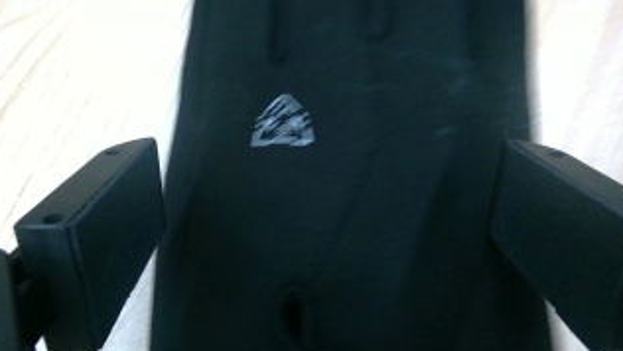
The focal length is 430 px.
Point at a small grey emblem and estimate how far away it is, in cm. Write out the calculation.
Location: (280, 121)
Edge pixels: (257, 120), (310, 120)
Size in pixels = 310 − 257 = 53 px
Physical size ≈ 1.7 cm
Distance from the camera = focal length × physical size / size in pixels = 430 × 1.7 / 53 = 13.8 cm
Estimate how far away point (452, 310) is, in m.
0.113
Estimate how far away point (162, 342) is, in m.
0.116
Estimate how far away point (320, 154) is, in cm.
13.3
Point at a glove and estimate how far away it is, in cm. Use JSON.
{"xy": [353, 180], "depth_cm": 13.0}
